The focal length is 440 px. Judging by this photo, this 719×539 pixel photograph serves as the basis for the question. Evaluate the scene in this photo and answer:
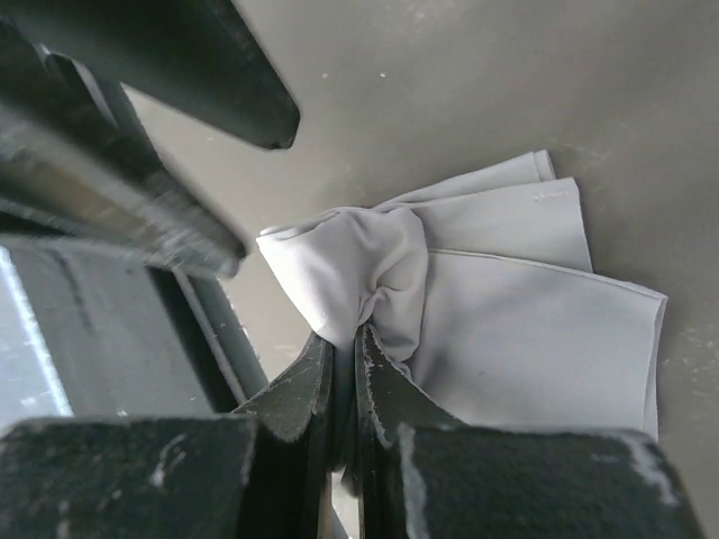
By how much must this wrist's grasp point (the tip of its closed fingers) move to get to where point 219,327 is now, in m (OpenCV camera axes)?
(-0.066, 0.007, 0.069)

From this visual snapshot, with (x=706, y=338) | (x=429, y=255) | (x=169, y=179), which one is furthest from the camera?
(x=429, y=255)

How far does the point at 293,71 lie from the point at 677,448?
0.169 m

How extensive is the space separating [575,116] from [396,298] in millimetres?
71

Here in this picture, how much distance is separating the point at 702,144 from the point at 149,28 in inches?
4.92

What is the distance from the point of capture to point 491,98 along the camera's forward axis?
128 millimetres

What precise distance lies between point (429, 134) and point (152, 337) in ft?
0.557

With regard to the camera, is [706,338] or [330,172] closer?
[706,338]

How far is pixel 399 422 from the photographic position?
7.2 centimetres

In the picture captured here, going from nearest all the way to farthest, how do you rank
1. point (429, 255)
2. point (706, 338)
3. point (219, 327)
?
1. point (706, 338)
2. point (429, 255)
3. point (219, 327)

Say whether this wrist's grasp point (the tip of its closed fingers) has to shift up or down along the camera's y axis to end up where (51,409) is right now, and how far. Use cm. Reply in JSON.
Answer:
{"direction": "down", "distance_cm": 6.6}

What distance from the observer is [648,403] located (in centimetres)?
11.6

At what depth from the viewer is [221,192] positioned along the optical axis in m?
0.188

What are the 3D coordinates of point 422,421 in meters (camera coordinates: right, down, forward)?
(0.011, 0.025, 0.073)

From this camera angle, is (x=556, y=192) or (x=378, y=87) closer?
(x=556, y=192)

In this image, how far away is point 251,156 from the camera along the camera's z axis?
0.177m

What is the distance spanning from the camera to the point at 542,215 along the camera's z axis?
0.124m

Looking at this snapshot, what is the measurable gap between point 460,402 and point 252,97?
10.7 cm

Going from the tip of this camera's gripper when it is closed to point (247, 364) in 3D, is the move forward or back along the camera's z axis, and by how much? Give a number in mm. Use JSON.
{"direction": "forward", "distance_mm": 57}

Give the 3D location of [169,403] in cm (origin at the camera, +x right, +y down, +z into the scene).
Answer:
(-9.5, 6.5, 21.9)

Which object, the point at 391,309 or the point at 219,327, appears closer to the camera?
the point at 391,309

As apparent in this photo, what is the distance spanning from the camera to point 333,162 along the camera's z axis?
158mm

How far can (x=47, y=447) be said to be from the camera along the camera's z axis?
0.106 ft

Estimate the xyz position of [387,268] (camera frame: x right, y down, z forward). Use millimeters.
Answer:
(8, -1, 134)

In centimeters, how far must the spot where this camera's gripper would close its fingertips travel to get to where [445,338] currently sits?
3.2

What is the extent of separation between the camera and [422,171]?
0.464ft
